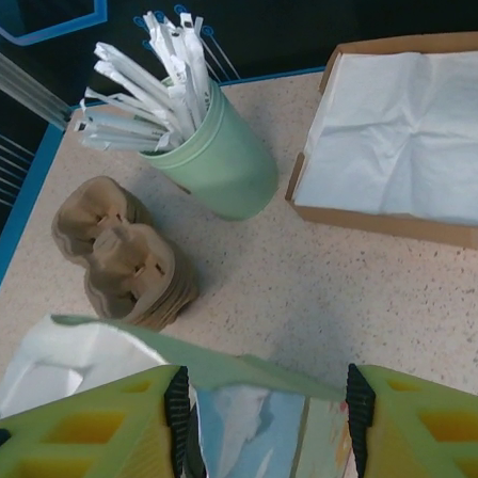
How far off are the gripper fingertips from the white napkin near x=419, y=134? 14.9 inches.
